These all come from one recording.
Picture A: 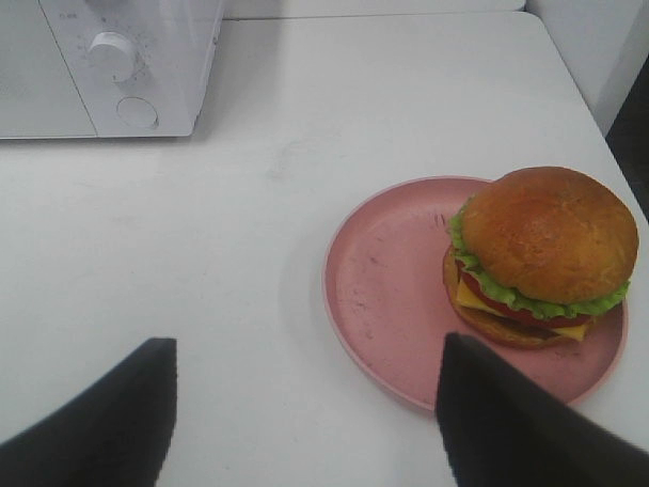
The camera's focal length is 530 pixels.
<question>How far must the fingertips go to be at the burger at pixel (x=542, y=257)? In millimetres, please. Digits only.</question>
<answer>233</answer>
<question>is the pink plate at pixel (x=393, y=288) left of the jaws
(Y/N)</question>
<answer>N</answer>
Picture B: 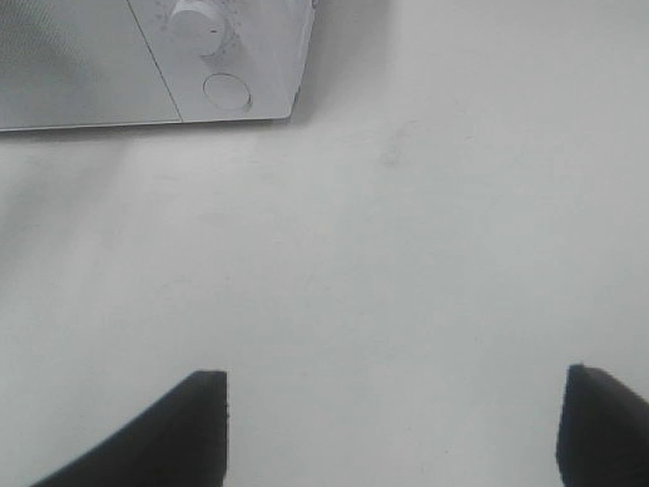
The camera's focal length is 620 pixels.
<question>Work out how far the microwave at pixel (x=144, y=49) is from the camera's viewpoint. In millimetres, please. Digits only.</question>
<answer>457</answer>
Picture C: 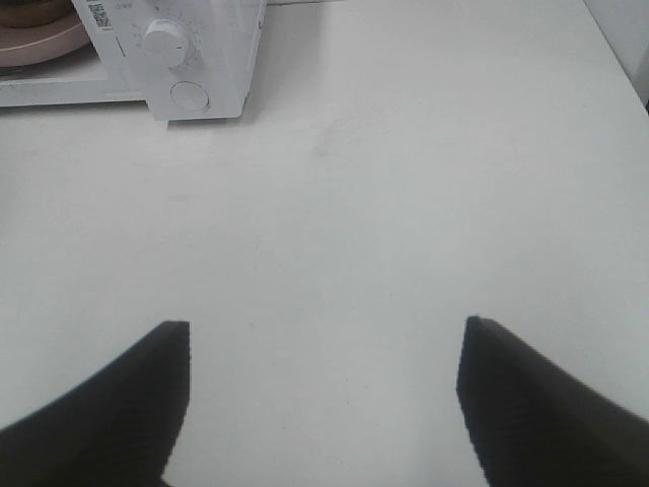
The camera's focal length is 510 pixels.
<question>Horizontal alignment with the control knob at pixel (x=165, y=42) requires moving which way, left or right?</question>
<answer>left</answer>
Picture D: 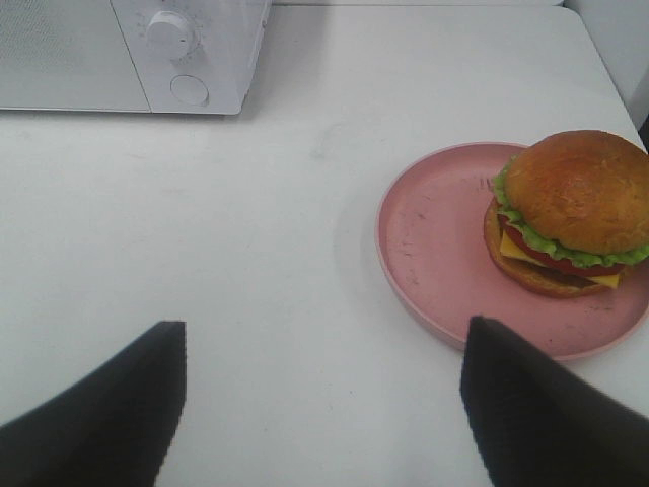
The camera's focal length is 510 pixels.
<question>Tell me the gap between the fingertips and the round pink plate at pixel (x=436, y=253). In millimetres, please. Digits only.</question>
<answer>309</answer>
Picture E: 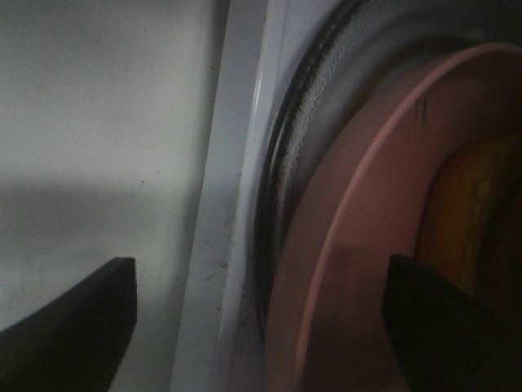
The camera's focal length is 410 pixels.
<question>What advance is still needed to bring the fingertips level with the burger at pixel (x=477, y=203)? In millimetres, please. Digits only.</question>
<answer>52</answer>
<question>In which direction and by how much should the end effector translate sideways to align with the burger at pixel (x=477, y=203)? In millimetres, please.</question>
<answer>right by 91</answer>
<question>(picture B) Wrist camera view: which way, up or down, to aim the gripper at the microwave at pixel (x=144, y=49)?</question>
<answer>up</answer>
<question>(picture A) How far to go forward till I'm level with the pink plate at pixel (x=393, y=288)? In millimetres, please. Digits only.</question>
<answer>263</answer>
